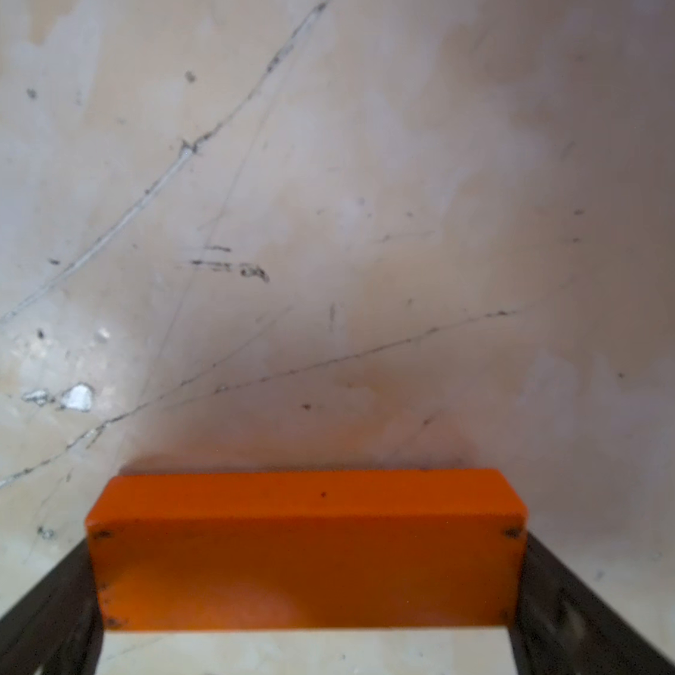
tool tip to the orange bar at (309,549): 0.016 metres
